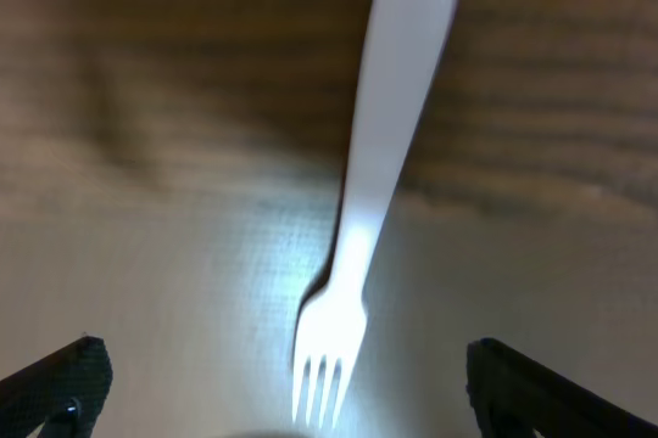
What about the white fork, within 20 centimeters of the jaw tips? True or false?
True.
